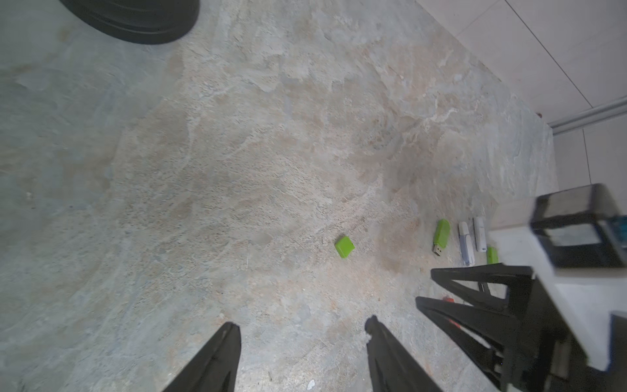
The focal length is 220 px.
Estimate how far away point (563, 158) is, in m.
0.59
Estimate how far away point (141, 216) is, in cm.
16.9
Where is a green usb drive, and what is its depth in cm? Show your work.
Pixel: (441, 238)
Edge pixels: (437, 254), (445, 219)
Size in the image = sqrt((445 - 437)**2 + (254 - 219)**2) = 36 px
True size ~ 5.2 cm
Depth = focal length * true size / size in the image = 220 * 5.2 / 36 = 31.8 cm
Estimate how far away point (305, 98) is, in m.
0.25
